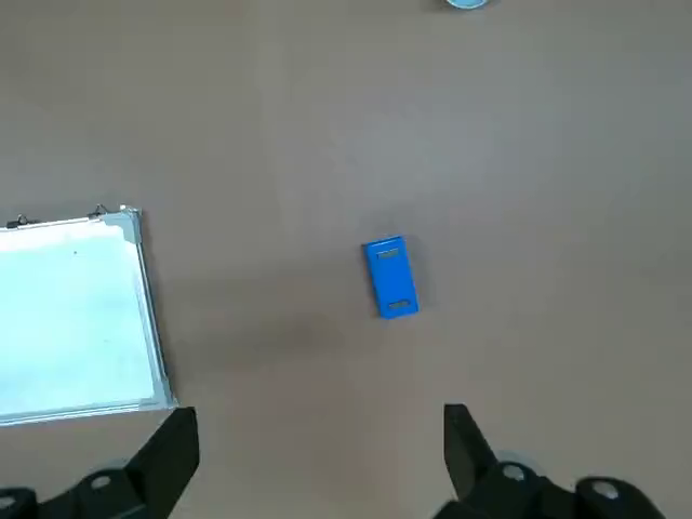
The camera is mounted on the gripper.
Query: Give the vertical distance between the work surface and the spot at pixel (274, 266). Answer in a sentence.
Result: The spot at pixel (274, 266) is 0 millimetres above the work surface.
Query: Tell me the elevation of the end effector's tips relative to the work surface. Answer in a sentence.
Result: The tool tip's height over the work surface is 447 millimetres.
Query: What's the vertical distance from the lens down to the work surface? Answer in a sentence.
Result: The lens's height over the work surface is 594 millimetres.
